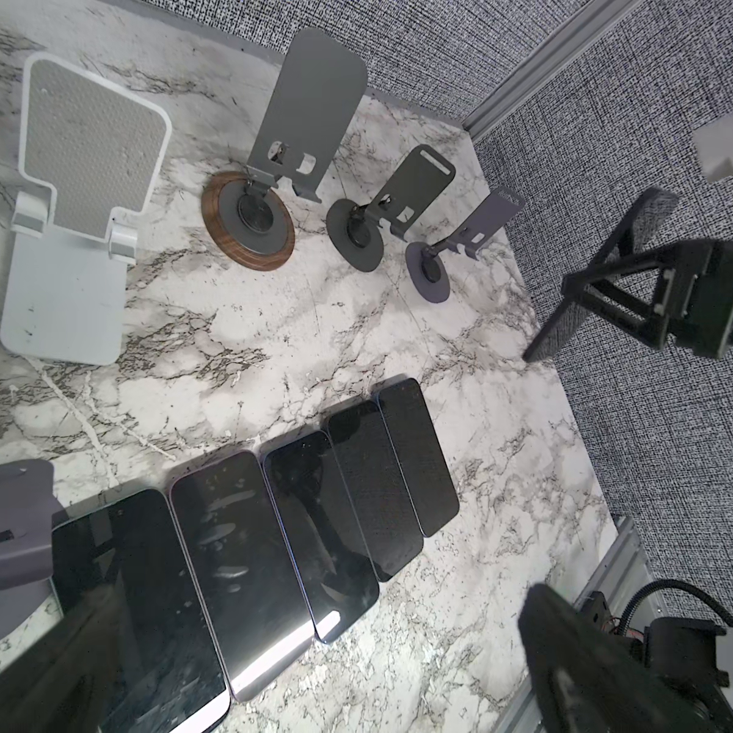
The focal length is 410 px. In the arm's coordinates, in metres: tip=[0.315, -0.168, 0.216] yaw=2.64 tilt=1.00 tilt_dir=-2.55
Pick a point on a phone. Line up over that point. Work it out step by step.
Phone: at (308, 490)
Where the gripper would land: (116, 575)
Gap right in the image ≈ 0.135 m
Gap up in the image ≈ 0.056 m
Image right, in the arm's axes = (cos(yaw), sin(yaw)) = (cos(2.64), sin(2.64)) = (-0.877, 0.481)
Image up, in the arm's axes = (-sin(yaw), cos(yaw)) = (-0.481, -0.877)
Move = gap right × image right + gap up × image up = 0.135 × (-0.877, 0.481) + 0.056 × (-0.481, -0.877) = (-0.145, 0.016) m
Goal = tip + move = (0.315, -0.168) + (-0.145, 0.016) = (0.170, -0.152) m
Distance to move = √((-0.145)² + 0.016²) = 0.146 m
Lined up before the move (within 0.02 m)? 0.146 ≥ 0.02, so no
